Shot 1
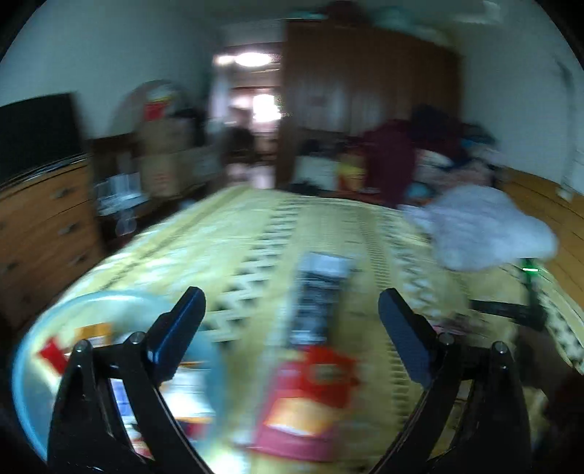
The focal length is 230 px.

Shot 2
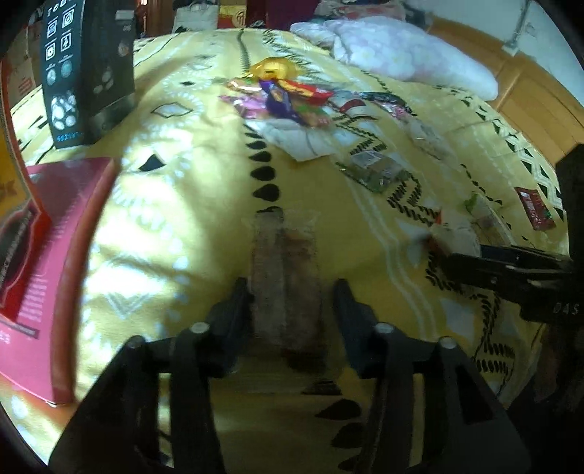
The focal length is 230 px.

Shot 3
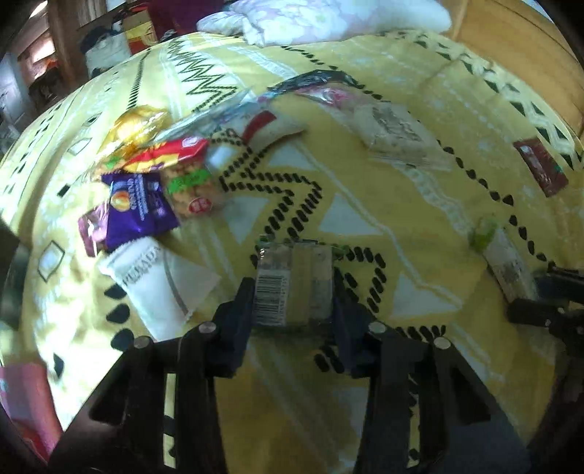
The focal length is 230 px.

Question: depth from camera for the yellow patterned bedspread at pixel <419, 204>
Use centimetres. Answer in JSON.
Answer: {"estimate_cm": 14.7}

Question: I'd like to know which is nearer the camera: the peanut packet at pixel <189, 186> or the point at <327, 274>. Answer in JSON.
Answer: {"estimate": "point at <327, 274>"}

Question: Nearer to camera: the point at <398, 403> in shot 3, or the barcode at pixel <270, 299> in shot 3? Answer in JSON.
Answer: {"estimate": "point at <398, 403> in shot 3"}

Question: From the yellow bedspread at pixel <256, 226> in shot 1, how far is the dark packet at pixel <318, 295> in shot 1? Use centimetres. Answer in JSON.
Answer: {"estimate_cm": 56.7}

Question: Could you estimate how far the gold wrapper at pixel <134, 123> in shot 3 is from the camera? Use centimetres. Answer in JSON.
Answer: {"estimate_cm": 14.3}

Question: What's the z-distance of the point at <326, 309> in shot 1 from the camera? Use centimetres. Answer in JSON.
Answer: {"estimate_cm": 34.6}

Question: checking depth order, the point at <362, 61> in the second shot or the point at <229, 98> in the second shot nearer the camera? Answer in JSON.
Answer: {"estimate": "point at <229, 98> in the second shot"}

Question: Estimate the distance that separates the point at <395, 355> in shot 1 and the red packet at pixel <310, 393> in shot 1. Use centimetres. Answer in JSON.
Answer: {"estimate_cm": 30.5}

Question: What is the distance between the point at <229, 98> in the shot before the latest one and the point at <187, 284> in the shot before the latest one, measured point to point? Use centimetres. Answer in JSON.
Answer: {"estimate_cm": 20.2}

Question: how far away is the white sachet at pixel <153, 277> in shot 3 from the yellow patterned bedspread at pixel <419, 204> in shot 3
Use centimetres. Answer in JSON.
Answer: {"estimate_cm": 18.5}

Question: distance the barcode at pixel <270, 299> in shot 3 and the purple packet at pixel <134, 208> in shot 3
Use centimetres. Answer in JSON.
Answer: {"estimate_cm": 10.9}

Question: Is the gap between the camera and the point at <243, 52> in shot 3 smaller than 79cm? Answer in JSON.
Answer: {"estimate": true}

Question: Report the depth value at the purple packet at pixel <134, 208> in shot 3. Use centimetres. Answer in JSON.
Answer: {"estimate_cm": 12.4}

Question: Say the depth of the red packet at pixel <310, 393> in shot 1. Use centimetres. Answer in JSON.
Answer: {"estimate_cm": 17.7}

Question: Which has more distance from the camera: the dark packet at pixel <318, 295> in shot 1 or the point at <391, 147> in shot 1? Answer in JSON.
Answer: {"estimate": "point at <391, 147> in shot 1"}

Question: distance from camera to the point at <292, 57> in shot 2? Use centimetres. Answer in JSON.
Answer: {"estimate_cm": 43.8}

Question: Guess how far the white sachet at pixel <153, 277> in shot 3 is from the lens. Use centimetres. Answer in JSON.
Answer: {"estimate_cm": 10.7}

